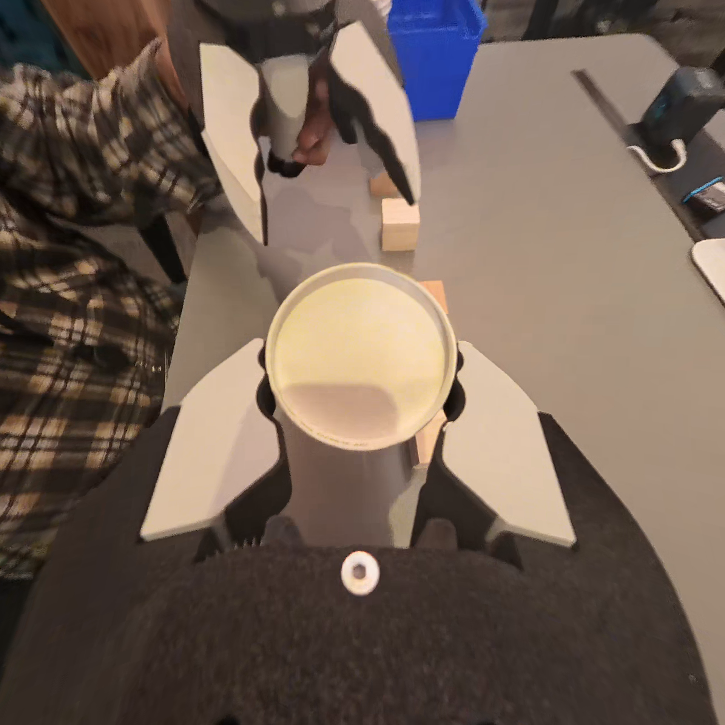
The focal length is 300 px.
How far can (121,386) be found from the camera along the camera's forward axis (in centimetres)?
33.7

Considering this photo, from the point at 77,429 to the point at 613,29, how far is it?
3228 millimetres

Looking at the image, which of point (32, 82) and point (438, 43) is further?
point (438, 43)

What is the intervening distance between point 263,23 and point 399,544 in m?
0.325

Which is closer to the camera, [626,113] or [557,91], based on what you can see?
[626,113]

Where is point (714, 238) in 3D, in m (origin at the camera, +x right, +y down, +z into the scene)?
(0.405, -0.142, 0.350)

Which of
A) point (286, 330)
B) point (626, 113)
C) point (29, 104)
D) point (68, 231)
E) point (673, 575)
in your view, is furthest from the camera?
point (626, 113)

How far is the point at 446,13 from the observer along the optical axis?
477mm

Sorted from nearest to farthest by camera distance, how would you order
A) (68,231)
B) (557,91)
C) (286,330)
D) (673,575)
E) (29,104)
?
(286,330)
(673,575)
(29,104)
(68,231)
(557,91)

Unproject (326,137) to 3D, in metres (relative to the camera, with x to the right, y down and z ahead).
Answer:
(-0.027, -0.169, 0.228)

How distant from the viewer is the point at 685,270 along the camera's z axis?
13.10 inches

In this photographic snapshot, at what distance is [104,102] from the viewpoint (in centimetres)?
27.2

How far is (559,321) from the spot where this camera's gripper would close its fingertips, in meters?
0.262

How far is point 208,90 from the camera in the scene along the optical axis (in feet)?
0.475

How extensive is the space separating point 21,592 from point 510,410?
42.4 cm

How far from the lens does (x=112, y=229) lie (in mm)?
1415

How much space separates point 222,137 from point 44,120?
0.995 feet

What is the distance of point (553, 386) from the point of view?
0.281 m

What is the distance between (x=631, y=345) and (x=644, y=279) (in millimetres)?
91

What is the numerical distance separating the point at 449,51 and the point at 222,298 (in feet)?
1.376

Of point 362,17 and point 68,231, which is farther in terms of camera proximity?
point 68,231

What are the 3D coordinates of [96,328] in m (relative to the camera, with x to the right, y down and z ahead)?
(-0.287, -0.037, 0.329)

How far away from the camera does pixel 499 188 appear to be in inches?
15.56

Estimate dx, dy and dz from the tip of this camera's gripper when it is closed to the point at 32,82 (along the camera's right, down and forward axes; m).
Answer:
(-0.310, -0.253, 0.142)

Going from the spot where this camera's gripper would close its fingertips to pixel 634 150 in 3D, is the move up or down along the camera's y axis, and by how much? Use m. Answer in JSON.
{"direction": "up", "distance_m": 0.283}

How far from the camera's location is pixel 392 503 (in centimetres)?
24.3

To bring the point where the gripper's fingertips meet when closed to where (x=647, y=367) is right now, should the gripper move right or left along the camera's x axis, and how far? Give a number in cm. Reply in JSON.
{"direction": "right", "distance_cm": 26.9}
